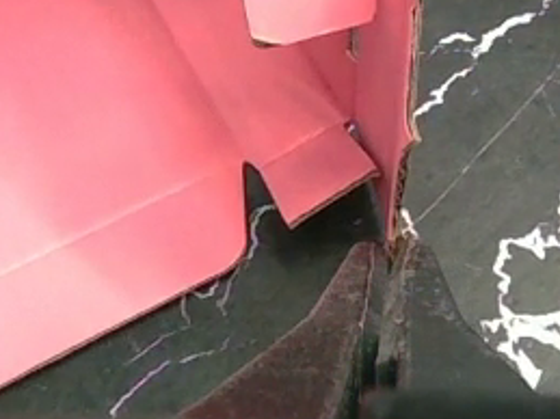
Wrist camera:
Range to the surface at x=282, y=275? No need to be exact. 8 inches
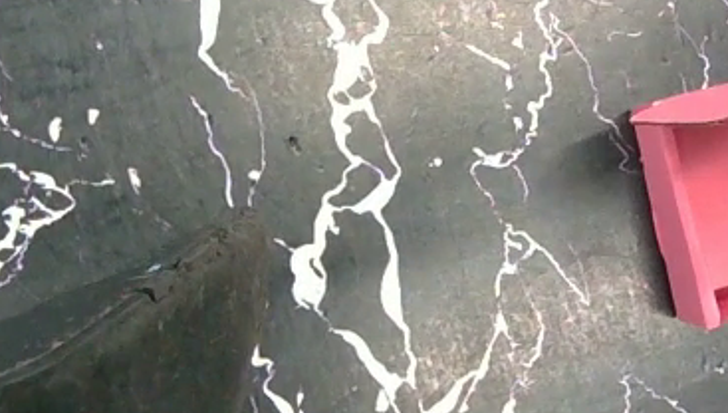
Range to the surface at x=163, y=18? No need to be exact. 11 inches
